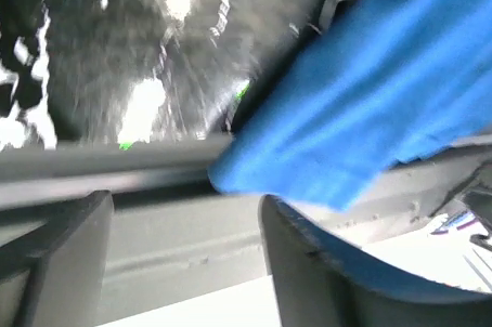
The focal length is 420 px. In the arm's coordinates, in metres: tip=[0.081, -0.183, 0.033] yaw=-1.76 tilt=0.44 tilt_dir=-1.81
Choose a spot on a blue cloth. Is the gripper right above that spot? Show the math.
Blue cloth: at (428, 60)
Where the gripper would land: (155, 147)
Gap right in the picture ≈ 0.113 m
Gap up in the picture ≈ 0.020 m
Picture right, in the arm's axes = (cos(yaw), sin(yaw)) = (cos(-1.76), sin(-1.76)) = (-0.188, -0.982)
Picture up, in the arm's axes = (-sin(yaw), cos(yaw)) = (0.982, -0.188)
Move = gap right × picture right + gap up × picture up = 0.113 × (-0.188, -0.982) + 0.020 × (0.982, -0.188) = (-0.002, -0.115) m
Target = tip + move = (0.081, -0.183) + (-0.002, -0.115) = (0.079, -0.298) m
Distance to move = √((-0.002)² + (-0.115)²) = 0.115 m
Lined up (within 0.02 m)? 0.115 ≥ 0.02, so no
